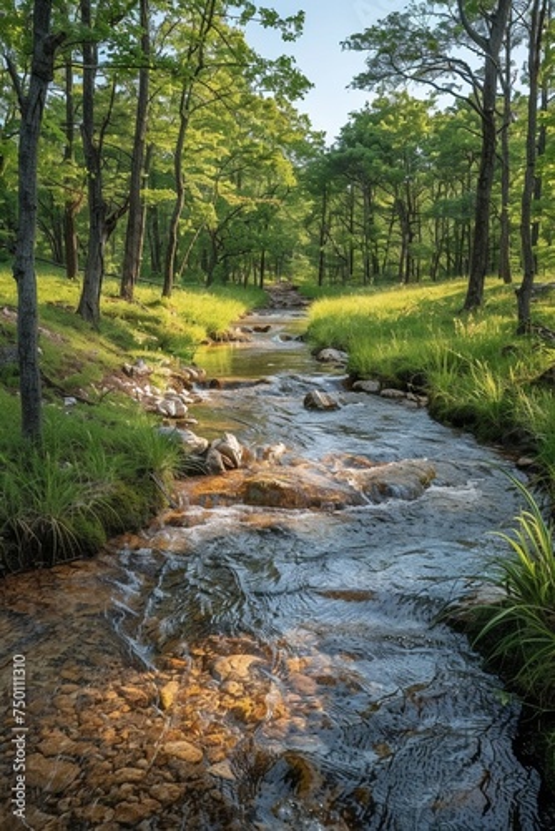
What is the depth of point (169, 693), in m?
3.01
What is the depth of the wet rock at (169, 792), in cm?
239.8
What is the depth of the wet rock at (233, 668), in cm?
324.6
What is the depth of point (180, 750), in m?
2.62
